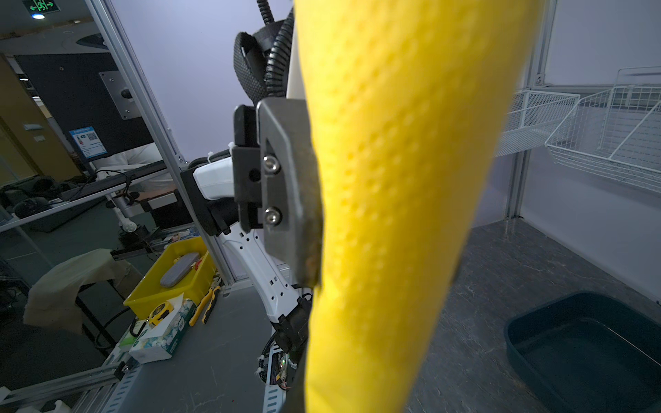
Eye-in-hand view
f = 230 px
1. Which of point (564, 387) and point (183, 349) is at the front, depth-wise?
Point (564, 387)
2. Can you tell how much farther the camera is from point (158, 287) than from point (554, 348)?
13.6 in
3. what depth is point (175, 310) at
25.3 in
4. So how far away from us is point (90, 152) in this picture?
23.8 in
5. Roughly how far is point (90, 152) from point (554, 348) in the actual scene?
45.0 in
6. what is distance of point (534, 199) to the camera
30.0 in
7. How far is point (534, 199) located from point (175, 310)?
44.9 in
